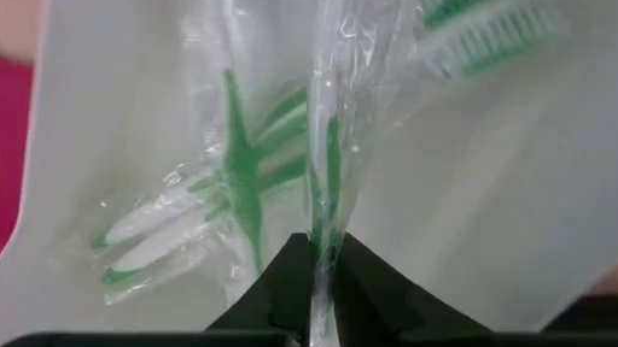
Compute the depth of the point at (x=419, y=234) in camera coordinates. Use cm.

16.9

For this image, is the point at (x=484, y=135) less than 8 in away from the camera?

Yes

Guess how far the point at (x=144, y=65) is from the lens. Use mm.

151

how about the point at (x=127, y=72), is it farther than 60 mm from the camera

Yes

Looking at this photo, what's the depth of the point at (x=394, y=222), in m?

0.168

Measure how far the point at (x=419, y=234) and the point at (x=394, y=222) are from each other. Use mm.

12

